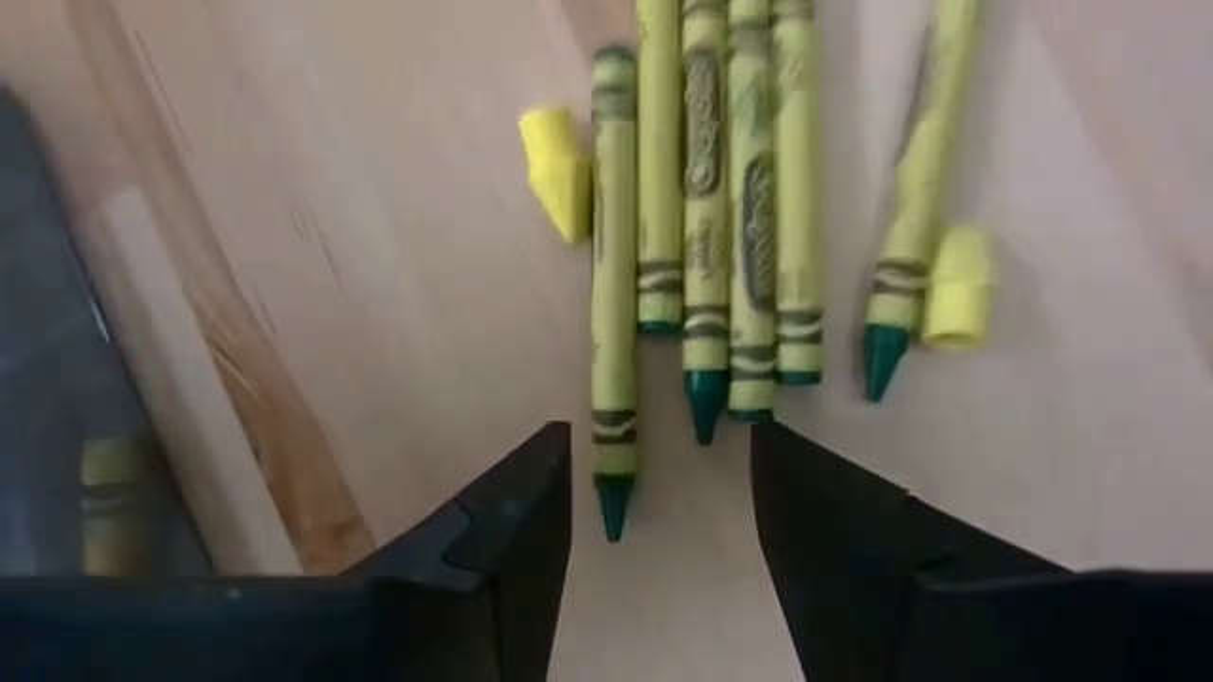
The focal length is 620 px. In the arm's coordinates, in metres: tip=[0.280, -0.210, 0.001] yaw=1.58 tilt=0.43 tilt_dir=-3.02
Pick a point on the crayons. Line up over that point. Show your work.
Crayons: at (730, 209)
Where the gripper would land: (665, 448)
Error right in the picture ≈ 0.012 m
Error up in the picture ≈ 0.046 m
Picture right, in the arm's axes = (cos(yaw), sin(yaw)) = (cos(1.58), sin(1.58)) = (-0.009, 1.000)
Picture up, in the arm's axes = (-sin(yaw), cos(yaw)) = (-1.000, -0.009)
Move = error right × picture right + error up × picture up = 0.012 × (-0.009, 1.000) + 0.046 × (-1.000, -0.009) = (-0.046, 0.012) m
New position = tip + move = (0.280, -0.210) + (-0.046, 0.012) = (0.234, -0.198) m
Distance to move = √((-0.046)² + 0.012²) = 0.048 m
Already lined up (within 0.02 m)? 0.048 ≥ 0.02, so no
